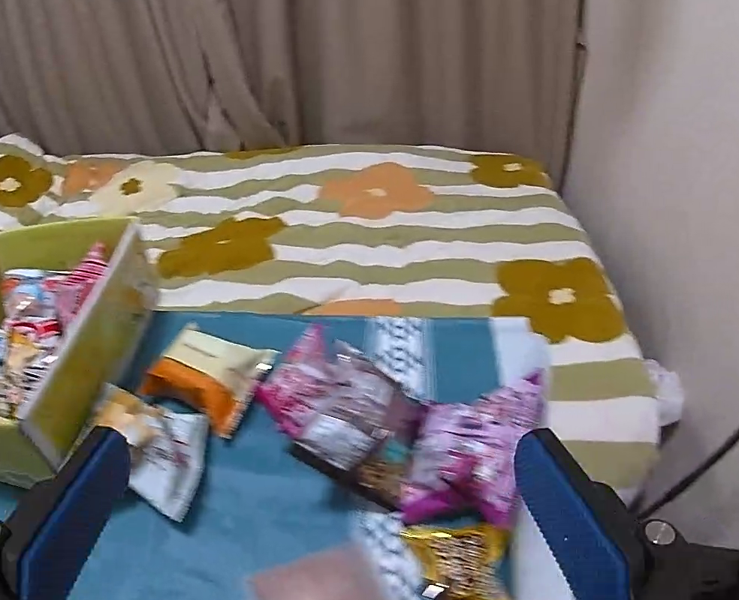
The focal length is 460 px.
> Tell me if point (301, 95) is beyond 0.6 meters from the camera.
yes
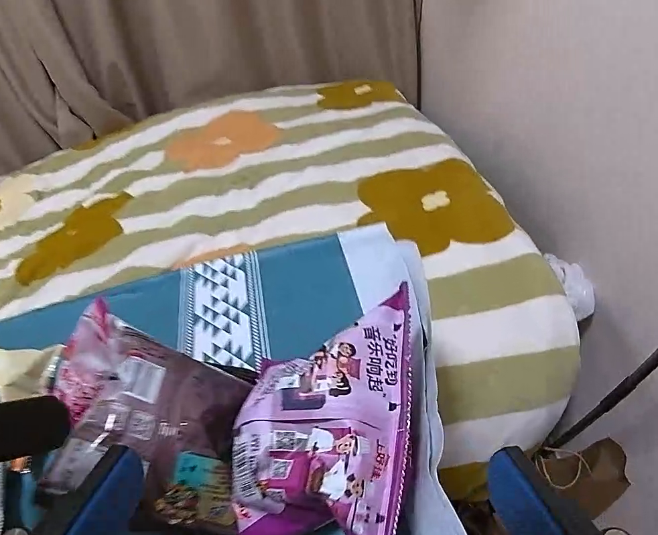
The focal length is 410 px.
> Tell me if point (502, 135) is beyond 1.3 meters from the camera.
no
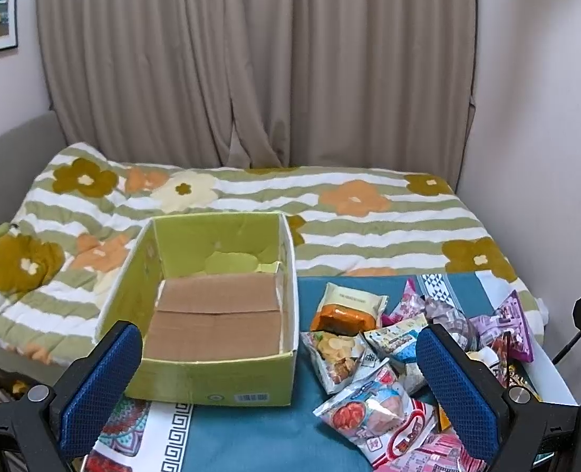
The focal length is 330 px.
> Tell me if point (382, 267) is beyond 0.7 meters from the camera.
yes
